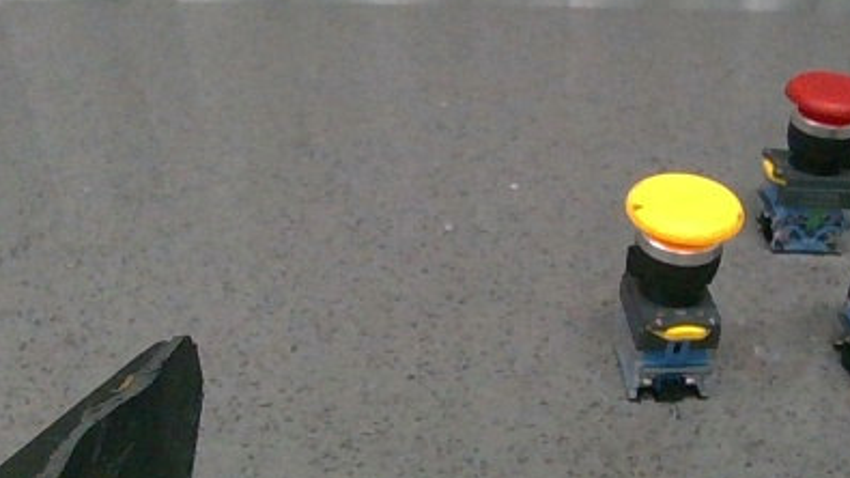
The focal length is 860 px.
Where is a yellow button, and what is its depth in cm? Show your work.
Pixel: (689, 212)
Edge pixels: (627, 211), (743, 211)
Size in the image = 743 - 627 = 116 px
Actual size ≈ 3.8 cm
Distance = focal length × actual size / size in the image = 860 × 3.8 / 116 = 28.2 cm
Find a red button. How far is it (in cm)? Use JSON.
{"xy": [829, 97], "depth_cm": 35.2}
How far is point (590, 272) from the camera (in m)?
0.37
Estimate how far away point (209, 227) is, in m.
0.40
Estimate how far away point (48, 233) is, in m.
0.40
